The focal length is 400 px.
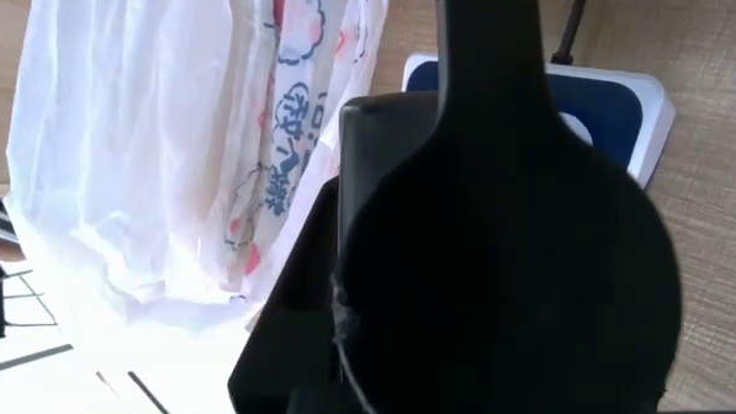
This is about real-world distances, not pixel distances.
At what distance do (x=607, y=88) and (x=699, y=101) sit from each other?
7.3 centimetres

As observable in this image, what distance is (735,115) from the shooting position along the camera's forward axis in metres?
0.16

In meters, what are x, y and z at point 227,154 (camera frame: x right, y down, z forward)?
(-0.117, -0.044, 0.341)

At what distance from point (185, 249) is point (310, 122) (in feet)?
0.53

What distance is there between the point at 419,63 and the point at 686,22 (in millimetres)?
114

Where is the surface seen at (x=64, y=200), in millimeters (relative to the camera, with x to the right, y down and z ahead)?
(-198, -5, 267)

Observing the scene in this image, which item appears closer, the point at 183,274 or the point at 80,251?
the point at 80,251

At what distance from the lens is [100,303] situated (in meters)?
0.28

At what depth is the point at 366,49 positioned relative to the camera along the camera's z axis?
21.9cm

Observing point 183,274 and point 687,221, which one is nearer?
point 687,221

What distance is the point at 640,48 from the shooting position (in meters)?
0.17

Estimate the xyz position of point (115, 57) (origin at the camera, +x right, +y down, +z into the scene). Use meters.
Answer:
(-0.163, -0.097, 0.264)

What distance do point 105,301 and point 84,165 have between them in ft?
0.31

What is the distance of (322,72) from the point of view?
0.28 meters

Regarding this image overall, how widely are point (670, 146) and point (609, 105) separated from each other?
70mm

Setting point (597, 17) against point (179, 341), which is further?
point (179, 341)

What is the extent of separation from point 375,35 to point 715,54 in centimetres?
15.2

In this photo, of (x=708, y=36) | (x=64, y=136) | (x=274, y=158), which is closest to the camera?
(x=708, y=36)

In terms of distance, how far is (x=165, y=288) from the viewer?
32.5 centimetres

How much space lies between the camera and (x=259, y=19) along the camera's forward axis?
30.7 cm

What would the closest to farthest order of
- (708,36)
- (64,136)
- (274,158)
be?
1. (708,36)
2. (64,136)
3. (274,158)

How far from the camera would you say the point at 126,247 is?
1.064ft

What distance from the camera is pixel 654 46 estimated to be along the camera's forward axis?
17.1cm
